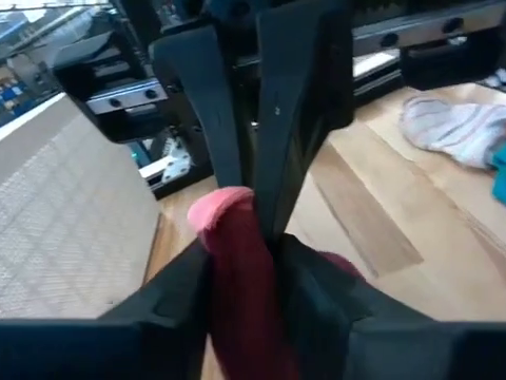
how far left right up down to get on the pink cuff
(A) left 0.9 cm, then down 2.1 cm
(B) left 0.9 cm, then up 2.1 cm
B
